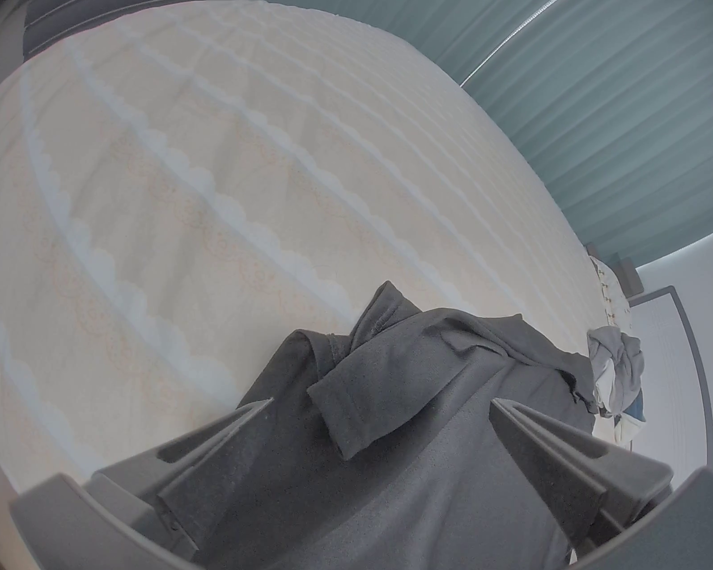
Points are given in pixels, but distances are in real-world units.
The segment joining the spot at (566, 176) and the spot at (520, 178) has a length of 90 centimetres.
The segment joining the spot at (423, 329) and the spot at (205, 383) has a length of 13 centimetres.
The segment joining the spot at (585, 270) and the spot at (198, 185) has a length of 117 centimetres.
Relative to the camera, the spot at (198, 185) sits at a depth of 12 centimetres.
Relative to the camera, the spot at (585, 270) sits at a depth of 68 centimetres.
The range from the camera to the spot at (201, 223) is 12 centimetres.
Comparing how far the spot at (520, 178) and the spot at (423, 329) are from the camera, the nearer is the spot at (423, 329).
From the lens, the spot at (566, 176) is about 96 centimetres away.
